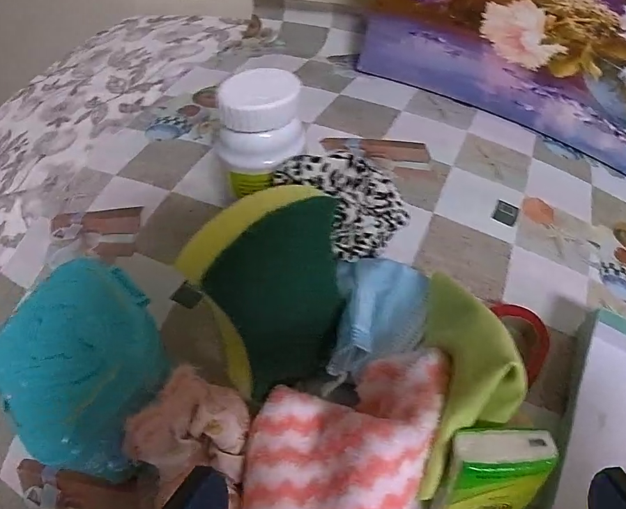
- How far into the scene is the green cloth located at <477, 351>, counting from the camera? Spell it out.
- Seventeen centimetres
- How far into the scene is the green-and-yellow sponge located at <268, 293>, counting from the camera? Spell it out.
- Nineteen centimetres
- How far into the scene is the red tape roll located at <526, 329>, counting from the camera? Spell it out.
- Twenty-five centimetres
